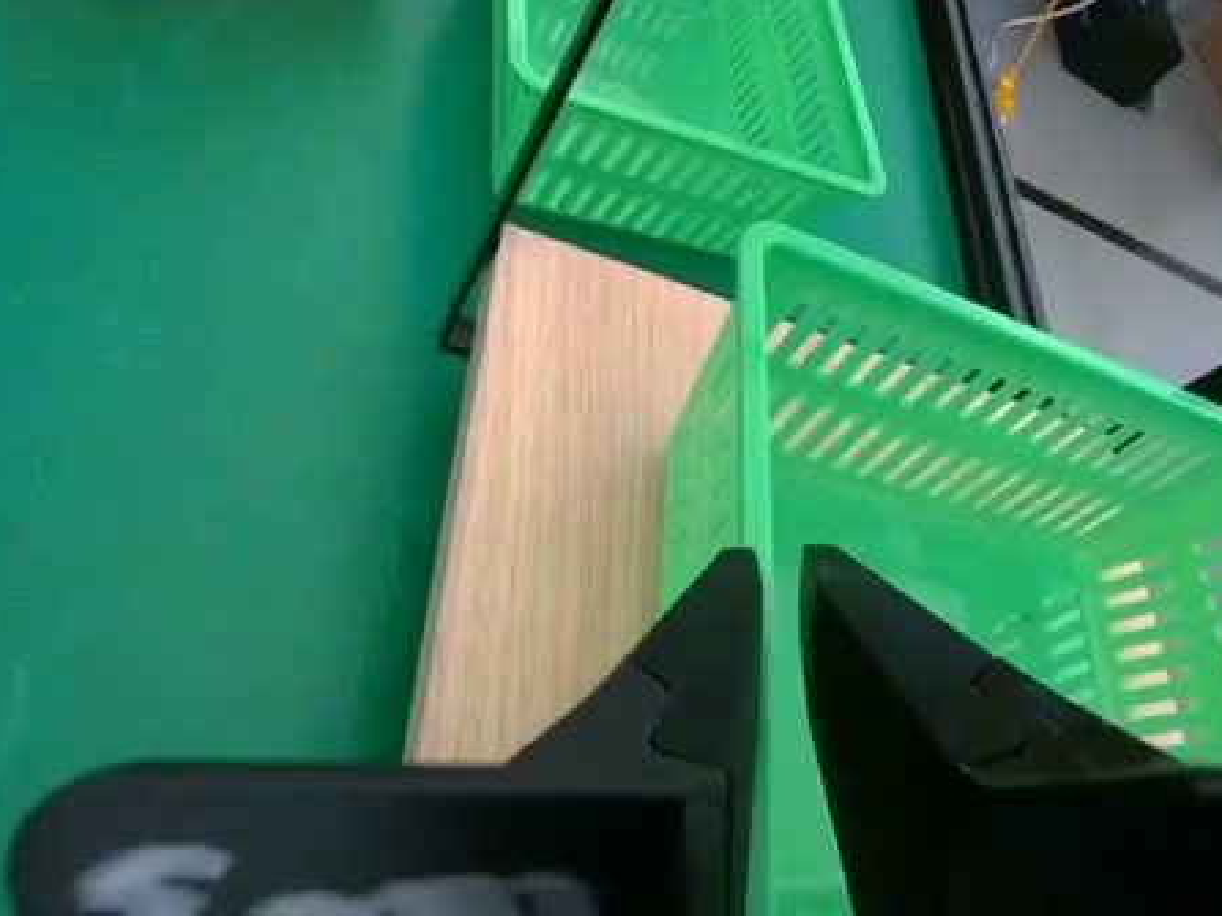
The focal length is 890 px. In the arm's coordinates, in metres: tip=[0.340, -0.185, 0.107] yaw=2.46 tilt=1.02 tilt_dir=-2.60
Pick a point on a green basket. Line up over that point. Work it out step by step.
Green basket: pixel (1015, 504)
Going straight down, the gripper lands at: (493, 758)
Gap right in the picture: about 0.102 m
Gap up in the picture: about 0.057 m
Picture right, in the arm's axes = (cos(yaw), sin(yaw)) = (cos(2.46), sin(2.46)) = (-0.777, 0.630)
Picture up, in the arm's axes = (-sin(yaw), cos(yaw)) = (-0.630, -0.777)
Move = gap right * picture right + gap up * picture up = 0.102 * (-0.777, 0.630) + 0.057 * (-0.630, -0.777) = (-0.115, 0.020) m
Target = tip + move = (0.340, -0.185) + (-0.115, 0.020) = (0.225, -0.165) m
Length of the move = sqrt((-0.115)^2 + 0.020^2) = 0.117 m
Lined up before the move (within 0.02 m)? 0.117 >= 0.02, so no
